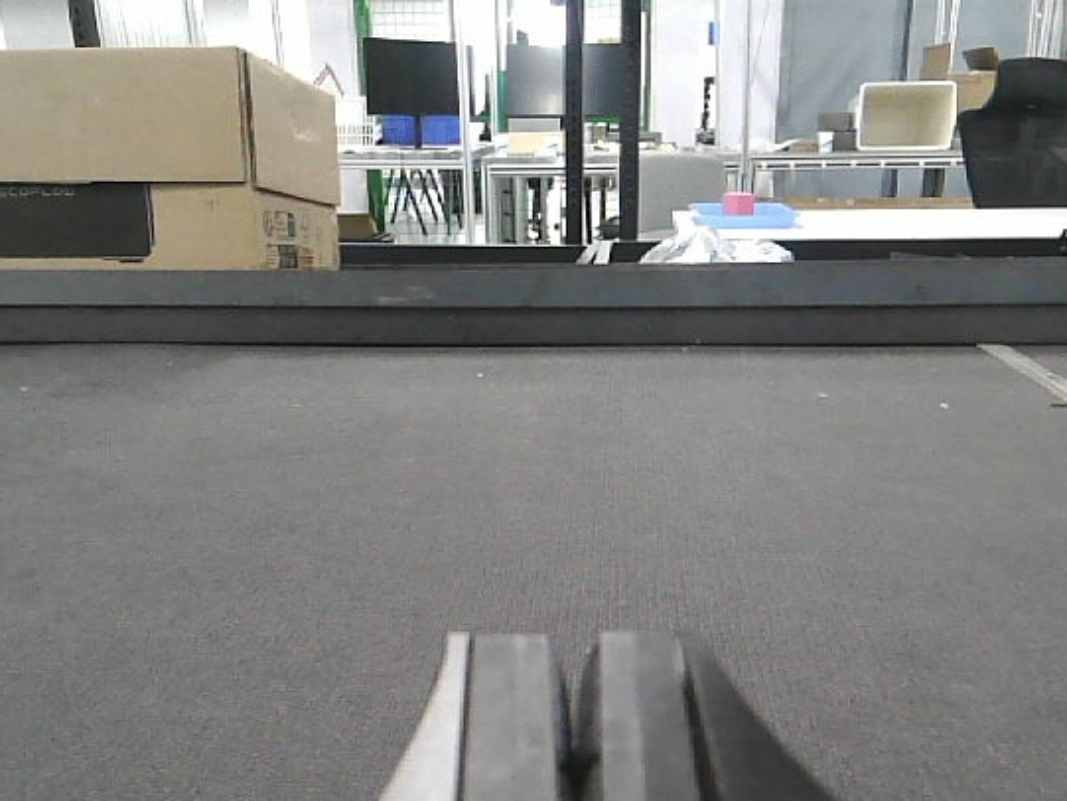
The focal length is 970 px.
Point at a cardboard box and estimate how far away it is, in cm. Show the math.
Position in the image: (87, 158)
Edges: (140, 50), (140, 267)
Apparent size = 267 - 50 = 217 px
Physical size ≈ 21.5 cm
Depth = focal length · physical size / apparent size = 970 · 21.5 / 217 = 96.1 cm
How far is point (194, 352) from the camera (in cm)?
102.2
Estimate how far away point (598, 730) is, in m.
0.092
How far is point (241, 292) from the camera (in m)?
1.004
